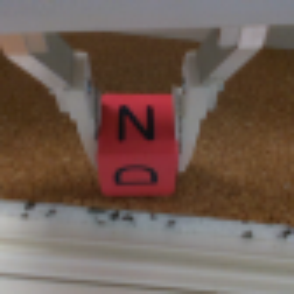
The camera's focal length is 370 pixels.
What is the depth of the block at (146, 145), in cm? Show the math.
Physical span ≈ 3.5 cm
Edge pixels: (99, 145), (176, 145)
Span in the image = 176 - 99 = 77 px
Distance from the camera = focal length · physical span / span in the image = 370 · 3.5 / 77 = 16.8 cm
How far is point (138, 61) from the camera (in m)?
0.312
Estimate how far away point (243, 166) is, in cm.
19.0
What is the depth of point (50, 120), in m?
0.215
